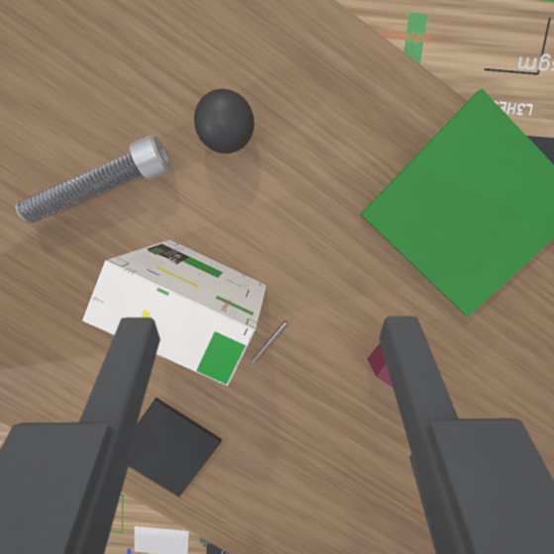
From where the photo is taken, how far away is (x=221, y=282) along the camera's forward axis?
0.216 metres

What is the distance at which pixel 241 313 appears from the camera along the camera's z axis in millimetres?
183

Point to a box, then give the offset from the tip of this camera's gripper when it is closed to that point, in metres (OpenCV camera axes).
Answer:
(181,305), offset (-0.042, -0.002, 0.056)

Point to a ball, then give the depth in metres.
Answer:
(224,121), 0.207 metres

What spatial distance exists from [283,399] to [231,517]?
11.6cm

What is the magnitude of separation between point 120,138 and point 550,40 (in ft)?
0.921

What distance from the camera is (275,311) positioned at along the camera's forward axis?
0.266 metres

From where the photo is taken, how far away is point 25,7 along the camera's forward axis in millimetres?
230

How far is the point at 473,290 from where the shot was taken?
0.252 metres

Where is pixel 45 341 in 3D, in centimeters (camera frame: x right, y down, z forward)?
(-17.4, 4.9, 27.5)

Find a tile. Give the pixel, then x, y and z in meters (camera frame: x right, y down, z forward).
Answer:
[470, 205], at (0.127, -0.047, 0.240)

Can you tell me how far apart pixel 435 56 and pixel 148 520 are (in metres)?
0.409

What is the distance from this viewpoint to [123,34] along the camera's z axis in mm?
232

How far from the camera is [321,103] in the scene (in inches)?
9.32

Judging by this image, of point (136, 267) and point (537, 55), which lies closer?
point (136, 267)

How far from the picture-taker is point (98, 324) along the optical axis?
0.561 ft

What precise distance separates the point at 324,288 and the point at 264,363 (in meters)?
0.072

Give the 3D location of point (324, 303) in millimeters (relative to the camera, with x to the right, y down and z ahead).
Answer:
(34, 19, 264)

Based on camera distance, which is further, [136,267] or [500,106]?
[500,106]

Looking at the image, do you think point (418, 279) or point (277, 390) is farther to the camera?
point (277, 390)

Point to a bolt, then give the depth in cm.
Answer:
(99, 180), 23.1 cm
